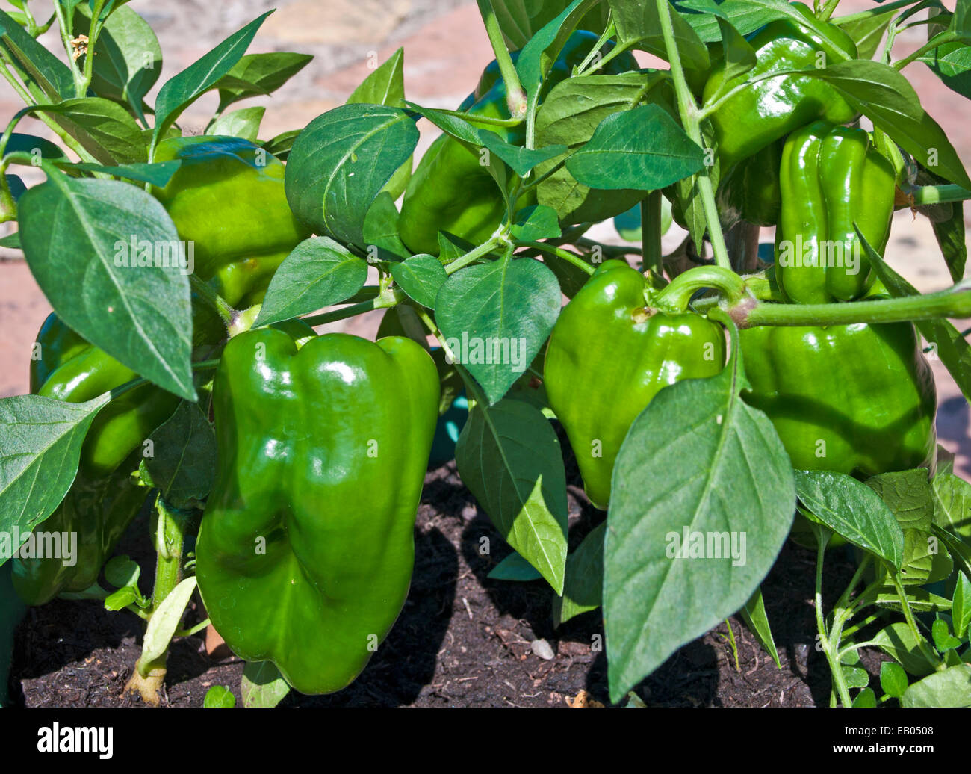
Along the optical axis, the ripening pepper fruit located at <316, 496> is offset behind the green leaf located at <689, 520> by 0.068 metres.
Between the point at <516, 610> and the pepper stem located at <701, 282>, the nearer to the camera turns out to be the pepper stem located at <701, 282>.
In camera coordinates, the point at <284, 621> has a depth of 0.469 metres.
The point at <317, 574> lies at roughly 0.452 metres from the camera.
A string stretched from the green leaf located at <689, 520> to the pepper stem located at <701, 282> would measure 0.081 metres.
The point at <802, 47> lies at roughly 0.436 metres from the camera.
